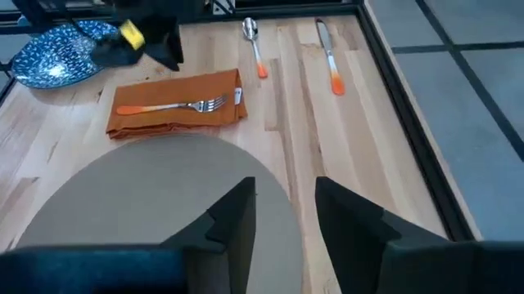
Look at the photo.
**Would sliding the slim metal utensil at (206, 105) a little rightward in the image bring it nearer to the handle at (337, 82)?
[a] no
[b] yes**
b

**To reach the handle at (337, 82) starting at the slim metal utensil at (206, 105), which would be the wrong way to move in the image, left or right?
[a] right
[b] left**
b

